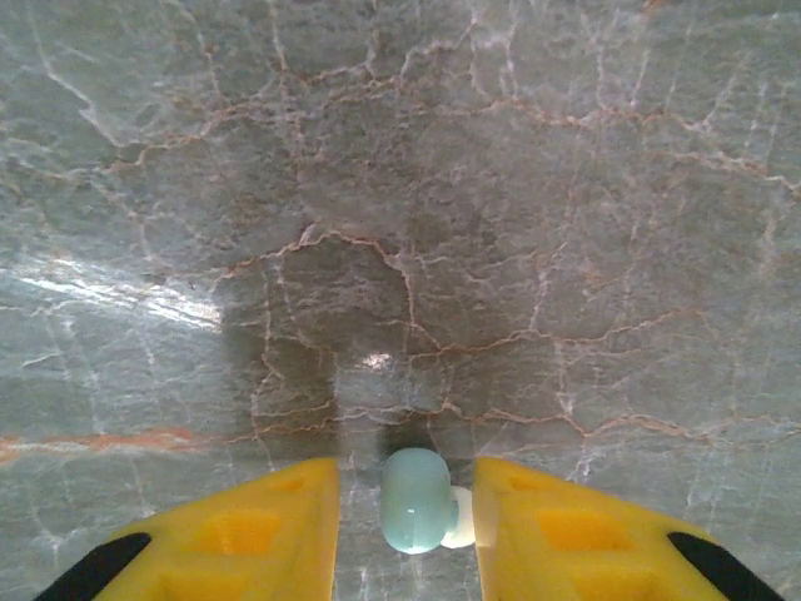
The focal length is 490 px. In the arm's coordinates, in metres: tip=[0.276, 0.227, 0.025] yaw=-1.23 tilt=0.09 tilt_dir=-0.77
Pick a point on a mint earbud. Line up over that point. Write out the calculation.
Mint earbud: pixel (416, 498)
Spot straight below the gripper: (407, 480)
Gap right in the picture ~ 0.001 m
Gap up in the picture ~ -0.003 m
Picture right, in the arm's axes = (cos(yaw), sin(yaw)) = (cos(-1.23), sin(-1.23)) = (0.334, -0.942)
Picture up, in the arm's axes = (-sin(yaw), cos(yaw)) = (0.942, 0.334)
Move = gap right * picture right + gap up * picture up = 0.001 * (0.334, -0.942) + (-0.003) * (0.942, 0.334) = (-0.002, -0.002) m
New position = tip + move = (0.276, 0.227) + (-0.002, -0.002) = (0.274, 0.225) m
Distance to move = sqrt((-0.002)**2 + (-0.002)**2) = 0.003 m
Lined up to begin with (within 0.02 m)? 0.003 < 0.02, so yes
